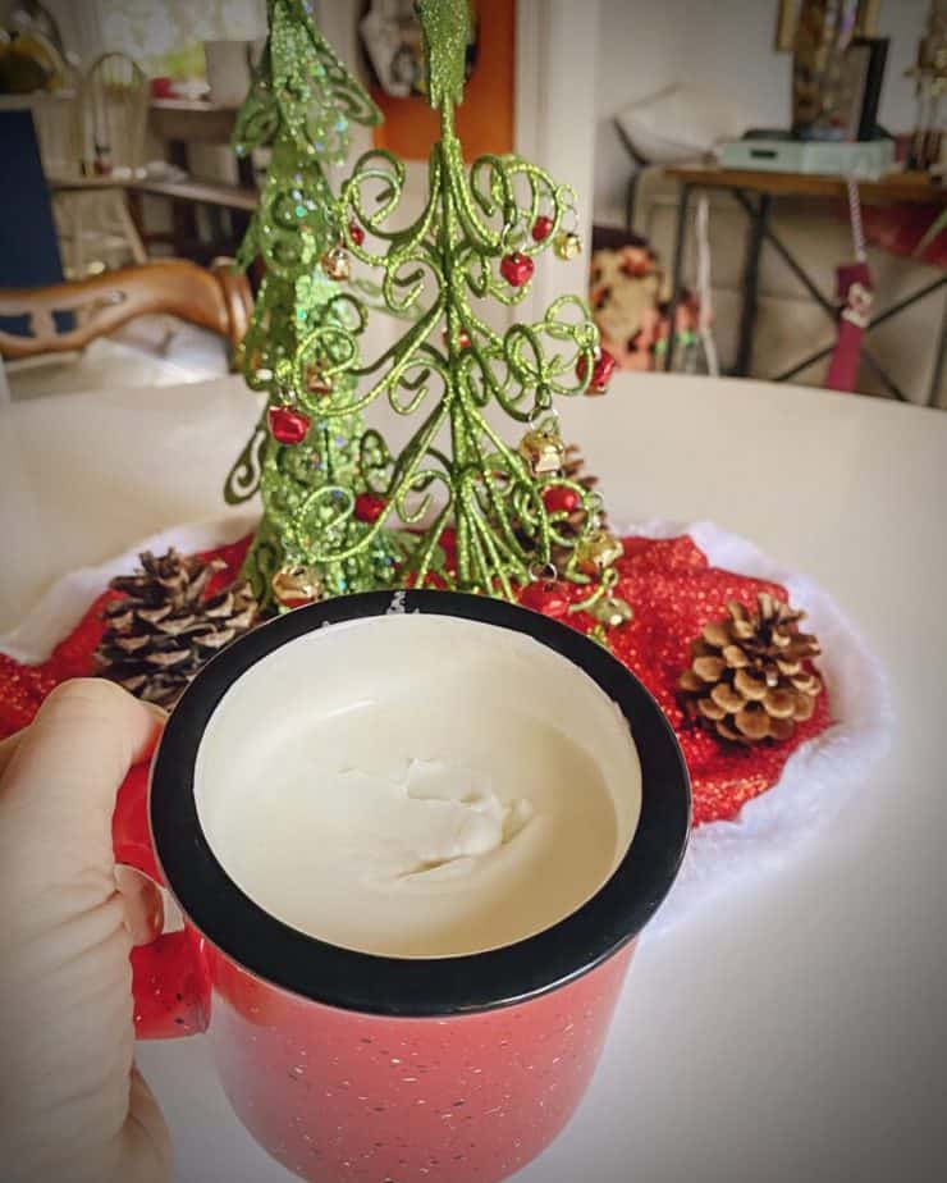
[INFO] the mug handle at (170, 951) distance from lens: 29.0 cm
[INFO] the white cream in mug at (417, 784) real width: 6.8 cm
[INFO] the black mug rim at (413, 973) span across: 9.2 cm
